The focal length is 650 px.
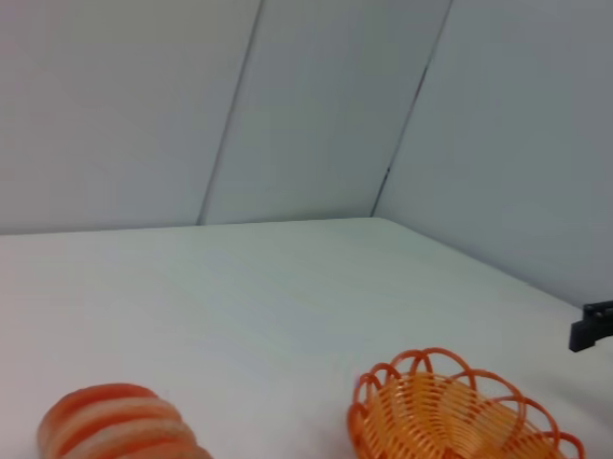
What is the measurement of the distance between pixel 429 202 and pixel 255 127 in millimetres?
361

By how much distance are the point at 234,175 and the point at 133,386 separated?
387 millimetres

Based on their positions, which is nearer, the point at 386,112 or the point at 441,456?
the point at 441,456

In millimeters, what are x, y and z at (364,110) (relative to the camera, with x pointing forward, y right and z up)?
(802, 70, 145)

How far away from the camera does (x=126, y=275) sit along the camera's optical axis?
0.469m

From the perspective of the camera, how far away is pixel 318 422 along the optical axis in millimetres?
375

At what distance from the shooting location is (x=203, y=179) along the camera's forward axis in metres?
0.606

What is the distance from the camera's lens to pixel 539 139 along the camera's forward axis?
842mm

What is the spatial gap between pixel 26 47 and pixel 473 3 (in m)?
0.622

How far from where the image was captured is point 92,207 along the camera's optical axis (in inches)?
20.26

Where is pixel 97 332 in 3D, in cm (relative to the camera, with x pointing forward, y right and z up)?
(38.1, -12.2, -6.0)

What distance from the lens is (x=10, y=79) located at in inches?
16.36

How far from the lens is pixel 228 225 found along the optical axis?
2.190ft

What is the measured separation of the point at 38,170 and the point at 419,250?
1.684ft

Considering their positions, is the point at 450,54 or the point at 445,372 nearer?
the point at 445,372

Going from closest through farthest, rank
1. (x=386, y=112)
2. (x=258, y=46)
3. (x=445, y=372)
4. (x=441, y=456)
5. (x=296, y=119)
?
(x=441, y=456) → (x=445, y=372) → (x=258, y=46) → (x=296, y=119) → (x=386, y=112)

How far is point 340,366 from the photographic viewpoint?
1.481 feet

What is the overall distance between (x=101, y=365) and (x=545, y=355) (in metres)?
0.432

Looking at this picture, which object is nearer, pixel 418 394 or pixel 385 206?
pixel 418 394

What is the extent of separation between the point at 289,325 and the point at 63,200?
0.194 metres

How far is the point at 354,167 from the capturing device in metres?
0.840

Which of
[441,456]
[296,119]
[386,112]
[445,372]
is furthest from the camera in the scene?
[386,112]

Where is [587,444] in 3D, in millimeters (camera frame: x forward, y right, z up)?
(476, 199, -153)
